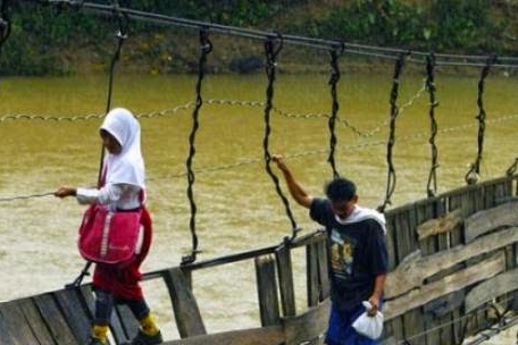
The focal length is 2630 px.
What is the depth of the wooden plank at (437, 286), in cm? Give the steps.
Endpoints: (383, 312), (504, 262)
Physical size ≈ 42.2 cm
Apparent size = √((504 − 383)² + (312 − 262)²) = 131 px
Depth = focal length × physical size / apparent size = 2630 × 42.2 / 131 = 847.2 cm
